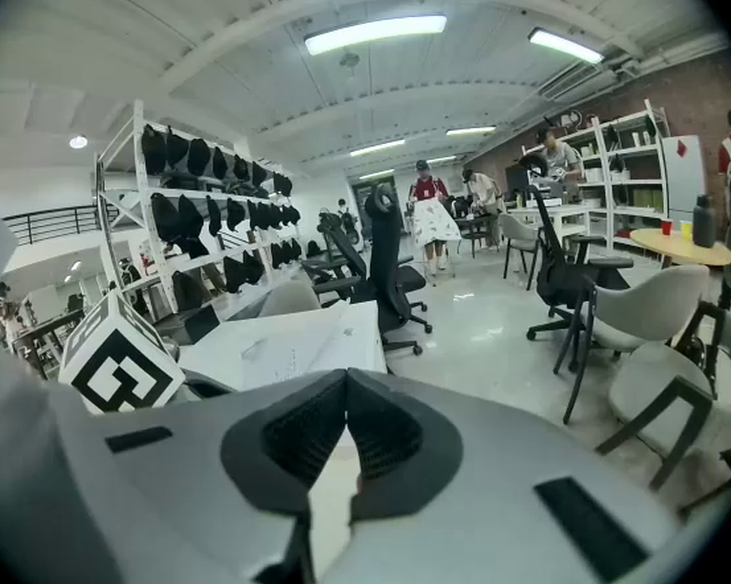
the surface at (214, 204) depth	1.0 meters
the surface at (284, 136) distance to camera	2.5 meters
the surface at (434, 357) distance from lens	1.3 meters
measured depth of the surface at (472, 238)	3.0 meters
